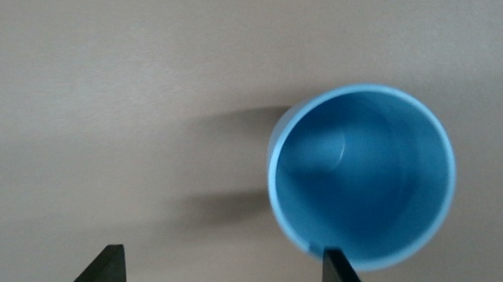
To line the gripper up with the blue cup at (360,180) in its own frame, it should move 8.6cm to the right and 3.1cm up.
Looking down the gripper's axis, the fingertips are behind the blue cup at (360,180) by 5.7cm.
